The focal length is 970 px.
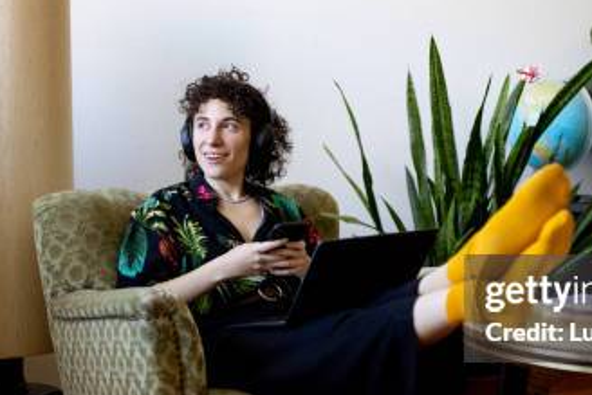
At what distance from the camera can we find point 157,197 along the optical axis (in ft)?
6.87

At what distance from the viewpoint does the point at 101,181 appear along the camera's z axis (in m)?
2.93

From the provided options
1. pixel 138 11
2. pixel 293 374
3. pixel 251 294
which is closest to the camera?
pixel 293 374

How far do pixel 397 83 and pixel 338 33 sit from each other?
257 millimetres

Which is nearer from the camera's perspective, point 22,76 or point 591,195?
point 22,76

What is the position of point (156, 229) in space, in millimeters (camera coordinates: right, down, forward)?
(-287, 67, 2028)

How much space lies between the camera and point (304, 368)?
169 centimetres

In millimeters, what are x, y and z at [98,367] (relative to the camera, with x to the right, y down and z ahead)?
(-370, 319, 1862)

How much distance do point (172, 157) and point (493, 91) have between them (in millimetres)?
1097

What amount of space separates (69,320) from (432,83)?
44.6 inches

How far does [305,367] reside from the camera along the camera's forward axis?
5.55 feet

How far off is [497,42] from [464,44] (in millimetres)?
121

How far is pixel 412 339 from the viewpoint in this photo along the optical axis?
155cm

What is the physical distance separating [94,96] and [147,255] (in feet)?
3.40

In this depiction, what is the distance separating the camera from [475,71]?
322cm

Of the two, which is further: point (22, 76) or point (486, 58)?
point (486, 58)

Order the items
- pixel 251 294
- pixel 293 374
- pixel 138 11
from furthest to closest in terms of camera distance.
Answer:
pixel 138 11
pixel 251 294
pixel 293 374

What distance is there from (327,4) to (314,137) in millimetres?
426

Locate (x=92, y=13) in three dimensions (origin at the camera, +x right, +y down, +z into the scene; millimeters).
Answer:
(-594, -540, 2891)

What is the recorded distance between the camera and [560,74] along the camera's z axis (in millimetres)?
3302

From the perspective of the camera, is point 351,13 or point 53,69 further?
point 351,13

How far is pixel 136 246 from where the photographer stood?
2.03 m

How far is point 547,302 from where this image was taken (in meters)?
1.66
